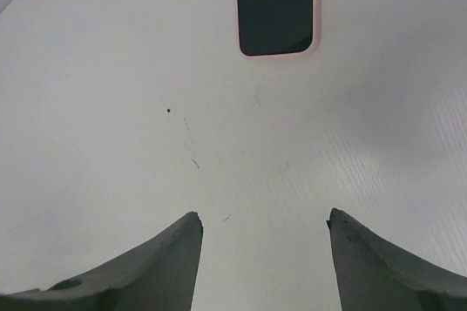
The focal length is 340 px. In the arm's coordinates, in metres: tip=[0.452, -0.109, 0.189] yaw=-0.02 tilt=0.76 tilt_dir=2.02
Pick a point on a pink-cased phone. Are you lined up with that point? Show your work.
Pink-cased phone: at (316, 25)
Where the gripper would land if it went straight down: (345, 156)
Gap right in the picture ≈ -0.026 m
Gap up in the picture ≈ 0.110 m
Picture right, in the arm's axes = (cos(yaw), sin(yaw)) = (cos(-0.02), sin(-0.02)) = (1.000, -0.020)
Picture up, in the arm's axes = (-sin(yaw), cos(yaw)) = (0.020, 1.000)
Move = gap right × picture right + gap up × picture up = -0.026 × (1.000, -0.020) + 0.110 × (0.020, 1.000) = (-0.024, 0.111) m
Target = tip + move = (0.452, -0.109) + (-0.024, 0.111) = (0.428, 0.002) m
Distance to move = √((-0.024)² + 0.111²) = 0.114 m
Lined up (within 0.02 m)? 0.114 ≥ 0.02, so no
